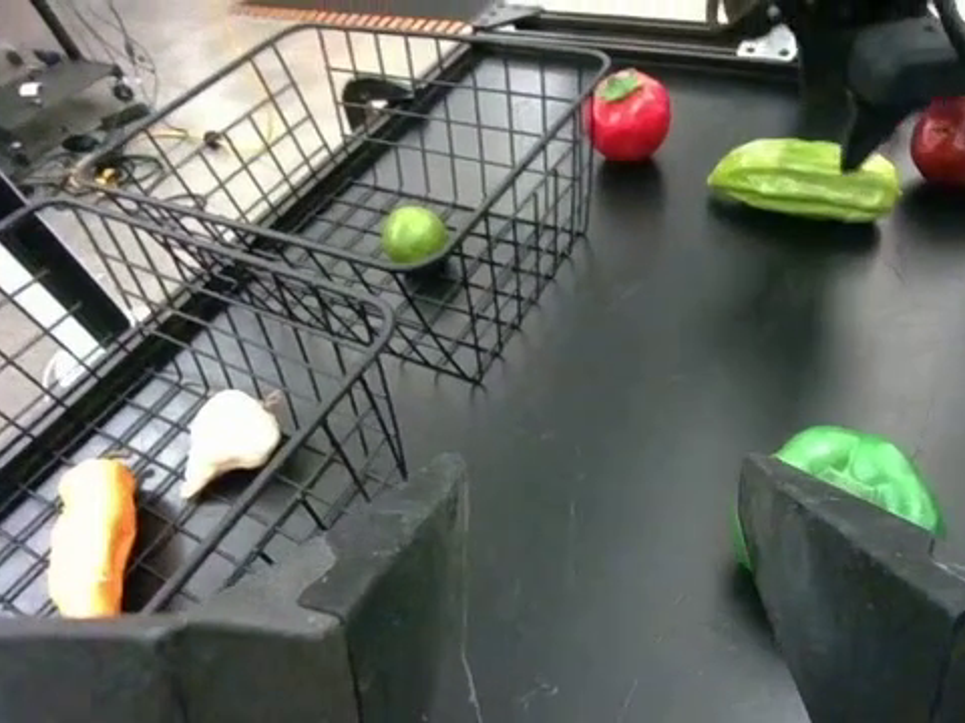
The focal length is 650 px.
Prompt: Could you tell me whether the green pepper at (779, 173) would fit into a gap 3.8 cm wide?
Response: Nope

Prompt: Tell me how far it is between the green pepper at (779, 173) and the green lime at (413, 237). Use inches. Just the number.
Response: 10.1

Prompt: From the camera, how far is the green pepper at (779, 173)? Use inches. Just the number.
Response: 17.5

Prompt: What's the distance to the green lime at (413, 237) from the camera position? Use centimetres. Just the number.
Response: 45.3

